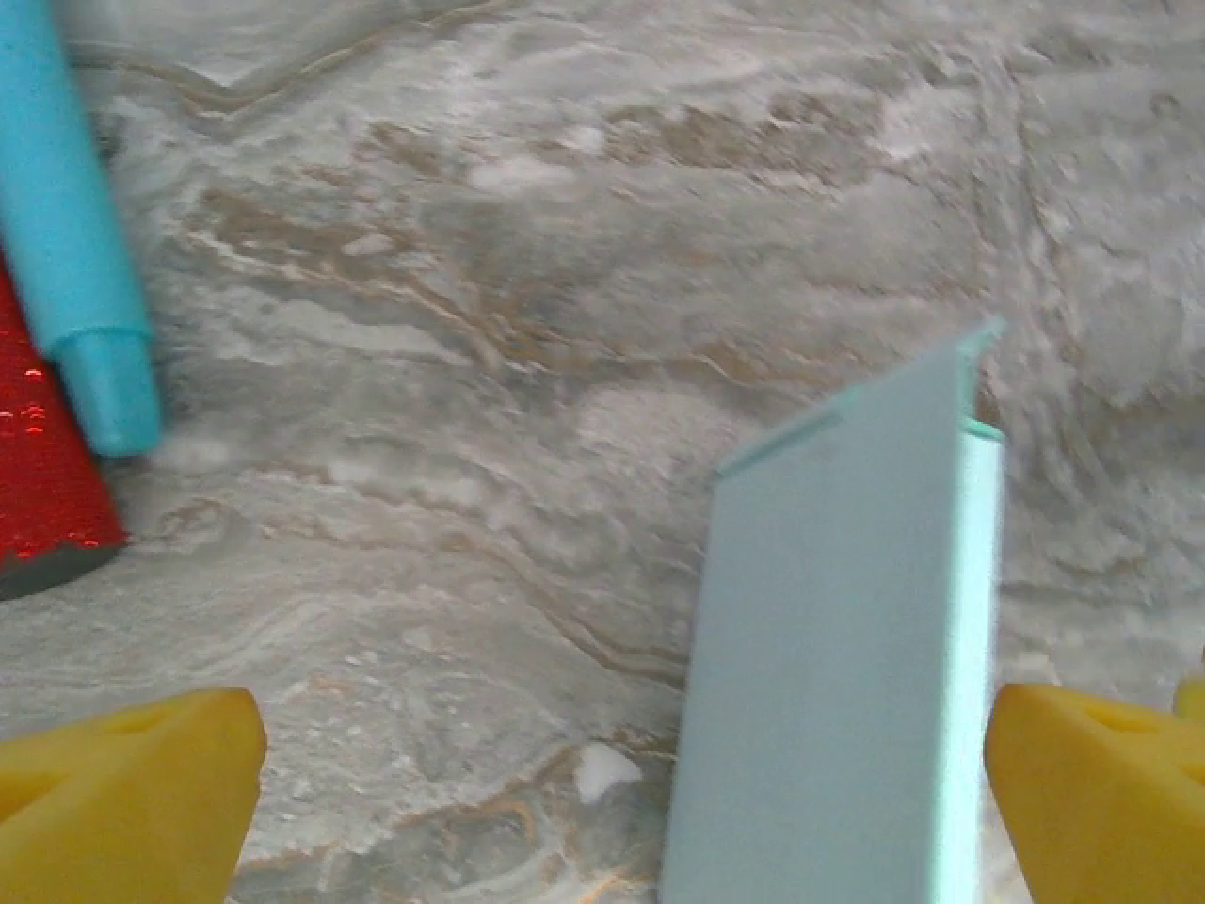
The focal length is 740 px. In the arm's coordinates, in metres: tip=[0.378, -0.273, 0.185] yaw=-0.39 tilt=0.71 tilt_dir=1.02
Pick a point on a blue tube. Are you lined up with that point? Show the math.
Blue tube: at (68, 255)
Going straight down, the gripper lands at: (553, 676)
Error right in the image ≈ -0.156 m
Error up in the image ≈ 0.127 m
Image right, in the arm's axes = (cos(yaw), sin(yaw)) = (cos(-0.39), sin(-0.39)) = (0.925, -0.380)
Image up, in the arm's axes = (-sin(yaw), cos(yaw)) = (0.380, 0.925)
Move = error right * image right + error up * image up = -0.156 * (0.925, -0.380) + 0.127 * (0.380, 0.925) = (-0.096, 0.177) m
New position = tip + move = (0.378, -0.273) + (-0.096, 0.177) = (0.282, -0.096) m
Distance to move = sqrt((-0.096)^2 + 0.177^2) = 0.201 m
Lined up (within 0.02 m)? 0.201 >= 0.02, so no
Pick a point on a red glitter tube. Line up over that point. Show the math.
Red glitter tube: at (61, 528)
Going straight down, the gripper lands at: (553, 676)
Error right in the image ≈ -0.144 m
Error up in the image ≈ 0.042 m
Image right, in the arm's axes = (cos(yaw), sin(yaw)) = (cos(-0.39), sin(-0.39)) = (0.925, -0.380)
Image up, in the arm's axes = (-sin(yaw), cos(yaw)) = (0.380, 0.925)
Move = error right * image right + error up * image up = -0.144 * (0.925, -0.380) + 0.042 * (0.380, 0.925) = (-0.117, 0.094) m
New position = tip + move = (0.378, -0.273) + (-0.117, 0.094) = (0.261, -0.179) m
Distance to move = sqrt((-0.117)^2 + 0.094^2) = 0.150 m
Lined up to begin with (within 0.02 m)? 0.150 >= 0.02, so no
